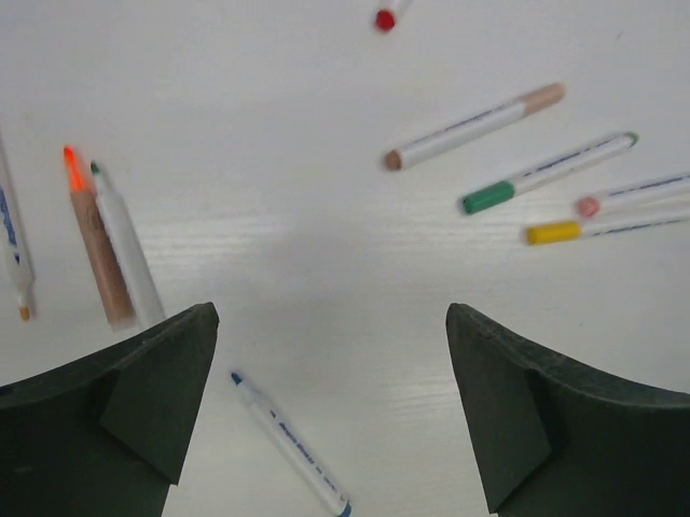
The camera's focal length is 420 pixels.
(1) Is the green cap at [501, 191] within 50 mm of the gripper's line of approach? Write 1 for yes and 0 for no.
Solution: 0
(2) sideways offset the orange pen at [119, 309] vs gripper
A rough figure will do. Tell me briefly.
Solution: About 125 mm left.
